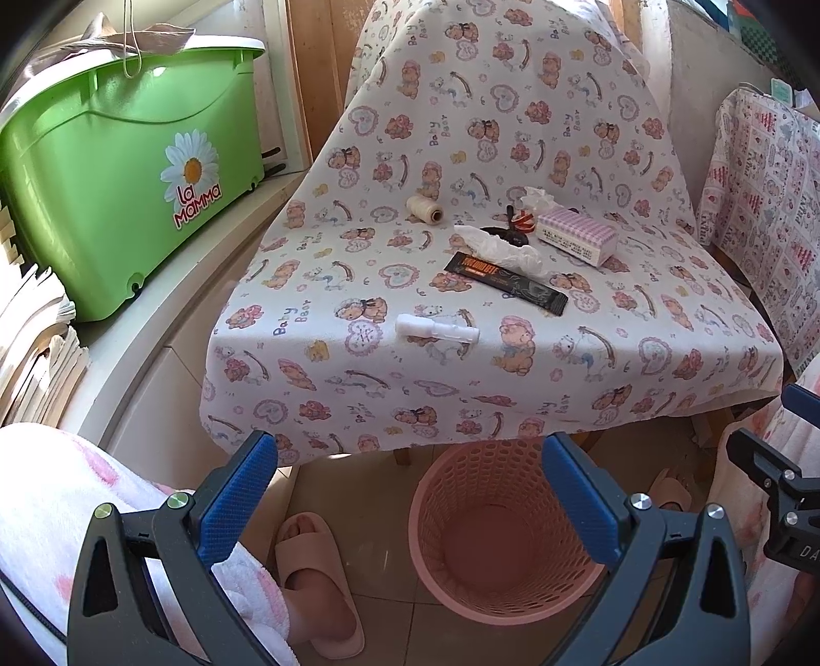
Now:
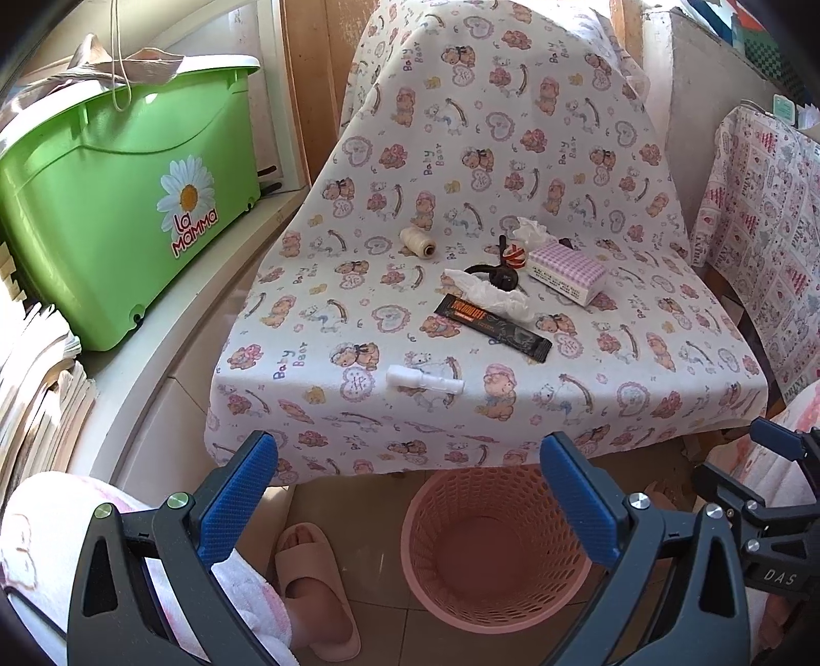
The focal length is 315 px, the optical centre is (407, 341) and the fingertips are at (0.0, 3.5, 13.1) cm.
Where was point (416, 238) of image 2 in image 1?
[423, 205]
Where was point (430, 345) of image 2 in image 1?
[441, 299]
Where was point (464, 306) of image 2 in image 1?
[475, 262]
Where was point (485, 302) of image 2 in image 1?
[497, 256]
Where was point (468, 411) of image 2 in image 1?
[484, 363]
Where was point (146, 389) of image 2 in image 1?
[139, 355]
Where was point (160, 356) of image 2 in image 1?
[156, 323]
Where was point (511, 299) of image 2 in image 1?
[524, 253]
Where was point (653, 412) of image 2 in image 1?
[675, 371]
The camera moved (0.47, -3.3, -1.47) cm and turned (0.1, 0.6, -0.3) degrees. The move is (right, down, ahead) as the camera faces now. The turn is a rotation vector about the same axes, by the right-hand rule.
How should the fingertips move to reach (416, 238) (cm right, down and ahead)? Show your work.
In image 1: (423, 205)
Lens distortion: too large to triangulate
Depth by eye ≈ 32.3 cm
Right of the camera ≈ 1.0 cm
Down from the camera ≈ -11.0 cm
Offset = (right, down, depth) − fingertips = (1.0, -11.0, 32.3) − (0.0, 3.5, 13.1) = (1.0, -14.5, 19.2) cm
Between the fingers? no
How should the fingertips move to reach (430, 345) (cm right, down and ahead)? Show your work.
In image 1: (441, 299)
Lens distortion: small
Corrected for the turn = (441, 299) rotated by (-0.1, -0.6, 0.3) degrees = (438, 300)
Shift in y = 300 − 345 = -45 px
Pixels from centre = 300 − 341 = -41 px
Depth = (focal length × move down − pixels from centre × move ahead) / shift = (315 × (-3.3) − (-41) × (-1.47)) / (-45) = (-1039.5 − 60.27) / (-45) = -1099.77 / (-45) = 24.4 cm
Right of the camera = (x − centre x) × depth / focal length = (430 − 407) × 24.4 / 315 = 1.8 cm
Down from the camera = (y − centre y) × depth / focal length = (345 − 341) × 24.4 / 315 = 0.3 cm
Offset = (right, down, depth) − fingertips = (1.8, 0.3, 24.4) − (0.0, 3.5, 13.1) = (1.8, -3.2, 11.3) cm
Between the fingers? no
